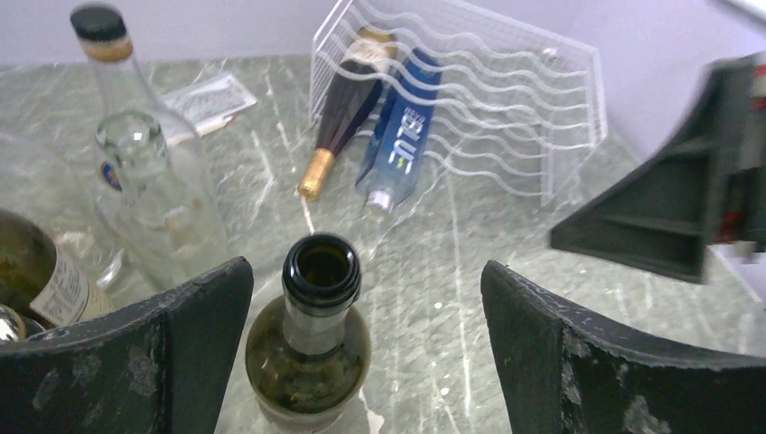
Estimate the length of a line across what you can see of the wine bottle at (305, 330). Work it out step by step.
Physical span ≈ 6.9 cm
Endpoints: (263, 309), (369, 362)
Apparent span = √((369 − 263)² + (362 − 309)²) = 119 px
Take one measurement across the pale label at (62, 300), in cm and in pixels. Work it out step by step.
Physical span ≈ 3.8 cm
Endpoints: (45, 318), (86, 277)
Apparent span = √((86 − 45)² + (318 − 277)²) = 58 px
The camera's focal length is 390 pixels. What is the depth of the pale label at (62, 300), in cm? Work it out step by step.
Distance = focal length × physical span / apparent span = 390 × 3.8 / 58 = 25.6 cm
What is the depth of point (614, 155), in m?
0.690
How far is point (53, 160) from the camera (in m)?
0.462
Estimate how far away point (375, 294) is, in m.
0.452
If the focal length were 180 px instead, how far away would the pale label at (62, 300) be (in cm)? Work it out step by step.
Distance = focal length × physical span / apparent span = 180 × 3.8 / 58 = 11.8 cm
